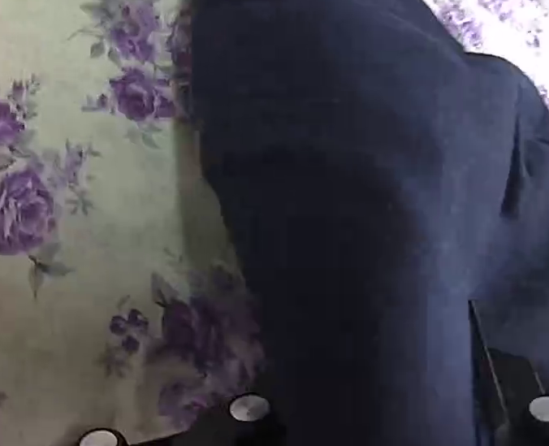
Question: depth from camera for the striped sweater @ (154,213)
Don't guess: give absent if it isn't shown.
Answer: absent

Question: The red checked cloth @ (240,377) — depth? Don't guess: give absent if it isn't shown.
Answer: absent

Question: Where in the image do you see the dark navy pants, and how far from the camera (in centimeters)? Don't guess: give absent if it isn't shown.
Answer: (372,159), 10 cm

